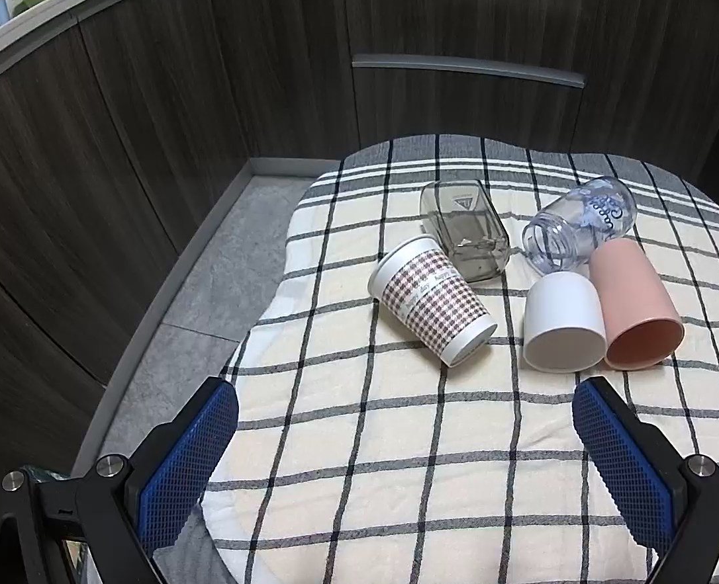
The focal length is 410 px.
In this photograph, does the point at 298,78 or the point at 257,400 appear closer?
the point at 257,400

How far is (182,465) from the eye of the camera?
0.08 meters

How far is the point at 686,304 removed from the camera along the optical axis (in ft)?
1.06

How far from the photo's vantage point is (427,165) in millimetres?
500

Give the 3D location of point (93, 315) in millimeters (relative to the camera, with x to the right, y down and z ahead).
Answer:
(-573, 58, 735)

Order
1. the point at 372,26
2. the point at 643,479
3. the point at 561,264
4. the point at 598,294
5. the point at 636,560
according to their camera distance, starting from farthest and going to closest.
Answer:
the point at 372,26
the point at 561,264
the point at 598,294
the point at 636,560
the point at 643,479

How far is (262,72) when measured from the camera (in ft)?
3.28

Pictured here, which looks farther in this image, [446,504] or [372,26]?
[372,26]

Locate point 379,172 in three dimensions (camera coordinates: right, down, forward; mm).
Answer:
(24, -151, 498)

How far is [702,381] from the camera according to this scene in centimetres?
27.1

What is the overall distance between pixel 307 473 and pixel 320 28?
0.98 metres

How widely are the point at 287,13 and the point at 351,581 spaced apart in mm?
1102

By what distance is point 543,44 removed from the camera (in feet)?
2.45

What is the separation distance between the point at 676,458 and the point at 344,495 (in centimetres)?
25.1

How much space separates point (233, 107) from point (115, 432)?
959 millimetres

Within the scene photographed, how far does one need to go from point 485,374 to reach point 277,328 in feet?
0.62

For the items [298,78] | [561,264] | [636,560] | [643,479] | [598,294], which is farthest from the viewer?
[298,78]

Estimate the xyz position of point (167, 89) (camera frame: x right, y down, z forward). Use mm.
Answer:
(-478, -474, 816)

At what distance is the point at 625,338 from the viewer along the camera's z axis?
29.9 cm

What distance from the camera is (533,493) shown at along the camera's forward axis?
0.25m

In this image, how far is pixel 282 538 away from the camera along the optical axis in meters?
0.25

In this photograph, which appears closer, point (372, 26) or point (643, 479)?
point (643, 479)

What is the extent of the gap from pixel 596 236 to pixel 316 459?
31.3cm
